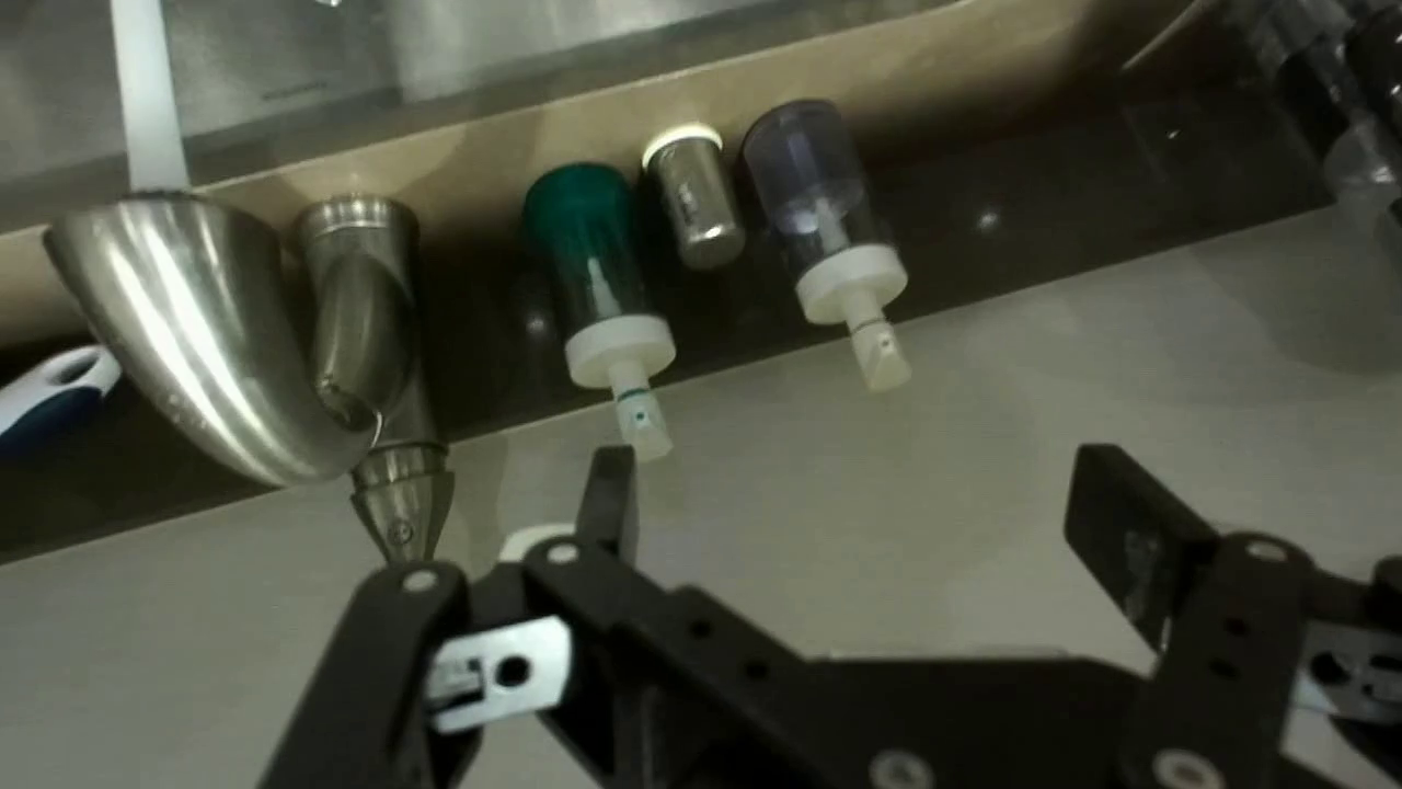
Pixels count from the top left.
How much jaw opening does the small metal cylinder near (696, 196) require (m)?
0.038 m.
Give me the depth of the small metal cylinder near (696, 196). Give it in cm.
44.2 cm.
